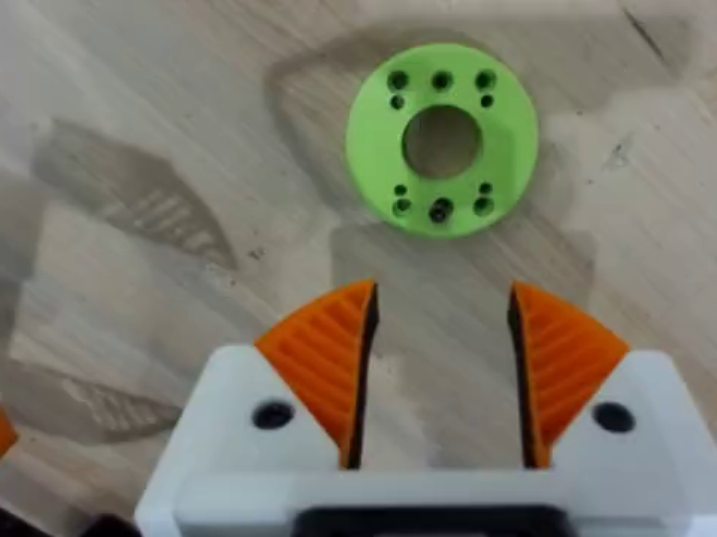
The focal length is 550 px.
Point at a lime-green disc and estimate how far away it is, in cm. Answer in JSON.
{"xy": [442, 73], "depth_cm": 24.0}
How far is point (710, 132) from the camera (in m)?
0.269
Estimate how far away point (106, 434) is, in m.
0.329
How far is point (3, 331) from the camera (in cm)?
30.2
